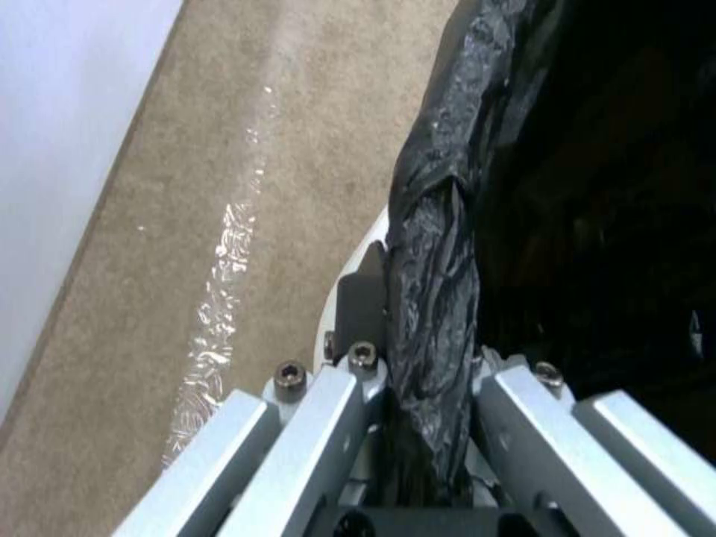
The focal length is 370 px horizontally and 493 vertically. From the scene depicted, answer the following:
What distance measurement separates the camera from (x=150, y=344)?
0.39m

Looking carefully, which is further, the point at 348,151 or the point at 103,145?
the point at 348,151

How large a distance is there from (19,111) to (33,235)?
8.4 centimetres

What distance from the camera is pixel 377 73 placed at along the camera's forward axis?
1.929 ft

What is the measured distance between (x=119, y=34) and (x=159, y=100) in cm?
8.9

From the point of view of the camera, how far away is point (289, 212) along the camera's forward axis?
0.47m

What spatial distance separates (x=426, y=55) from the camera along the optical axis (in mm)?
622

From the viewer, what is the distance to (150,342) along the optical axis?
392 millimetres

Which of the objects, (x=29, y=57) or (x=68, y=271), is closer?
(x=29, y=57)

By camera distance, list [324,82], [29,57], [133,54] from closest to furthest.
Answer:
[29,57] < [133,54] < [324,82]

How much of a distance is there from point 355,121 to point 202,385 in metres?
0.34

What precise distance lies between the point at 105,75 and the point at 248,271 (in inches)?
9.05

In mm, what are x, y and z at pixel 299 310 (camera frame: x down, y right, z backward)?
(38, -68, -429)

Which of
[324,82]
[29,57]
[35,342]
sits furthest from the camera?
[324,82]

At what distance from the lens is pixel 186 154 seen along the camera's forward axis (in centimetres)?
48.3

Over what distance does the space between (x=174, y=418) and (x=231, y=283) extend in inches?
4.88

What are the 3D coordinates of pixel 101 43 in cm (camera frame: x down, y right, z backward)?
(-18.5, -28.2, -39.9)

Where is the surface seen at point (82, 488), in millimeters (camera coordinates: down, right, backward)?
(155, -257, -337)

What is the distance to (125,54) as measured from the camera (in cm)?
44.2

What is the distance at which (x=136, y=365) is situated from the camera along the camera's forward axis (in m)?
0.38

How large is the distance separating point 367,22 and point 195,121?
31.9 centimetres

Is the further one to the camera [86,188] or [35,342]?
[86,188]

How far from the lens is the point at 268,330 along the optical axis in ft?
1.36
